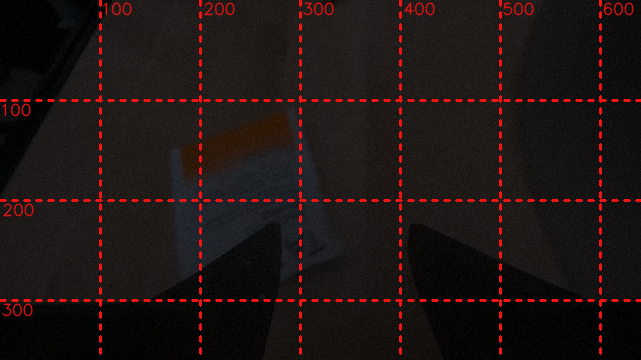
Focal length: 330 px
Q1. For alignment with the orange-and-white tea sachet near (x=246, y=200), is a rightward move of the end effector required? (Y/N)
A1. N

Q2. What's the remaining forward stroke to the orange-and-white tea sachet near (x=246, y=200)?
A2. 3.5 cm in the pointing direction.

